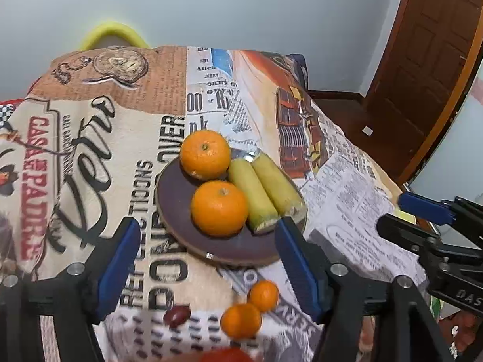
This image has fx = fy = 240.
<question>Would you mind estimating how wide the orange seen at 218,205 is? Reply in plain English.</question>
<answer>It measures about 62 mm.</answer>
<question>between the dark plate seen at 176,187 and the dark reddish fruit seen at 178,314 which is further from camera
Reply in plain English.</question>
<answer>The dark plate is further.</answer>
